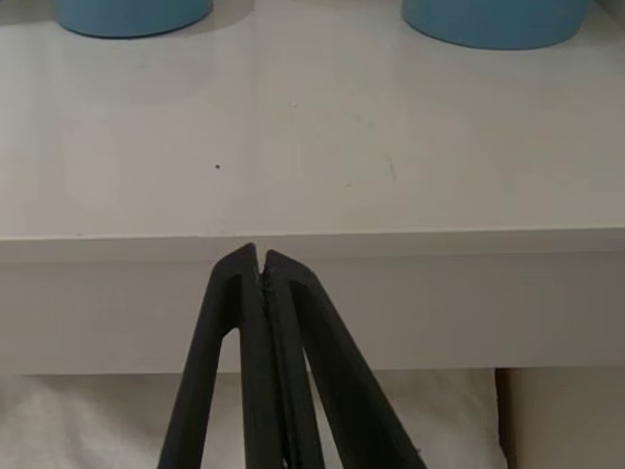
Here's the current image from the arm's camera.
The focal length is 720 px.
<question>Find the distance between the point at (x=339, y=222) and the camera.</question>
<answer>0.34 metres.</answer>
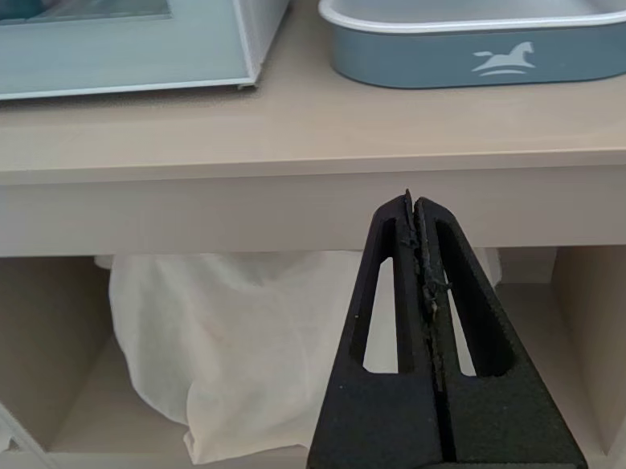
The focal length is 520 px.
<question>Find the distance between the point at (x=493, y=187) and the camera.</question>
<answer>0.41 metres.</answer>
